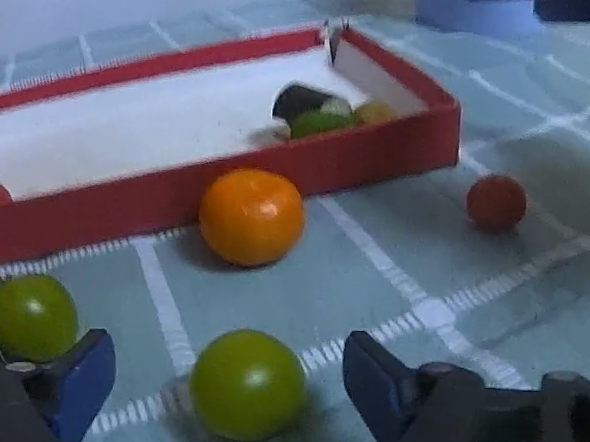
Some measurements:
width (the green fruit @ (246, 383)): 3 centimetres
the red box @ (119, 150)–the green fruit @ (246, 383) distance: 23 centimetres
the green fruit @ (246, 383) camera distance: 15 centimetres
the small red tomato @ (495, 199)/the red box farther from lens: the red box
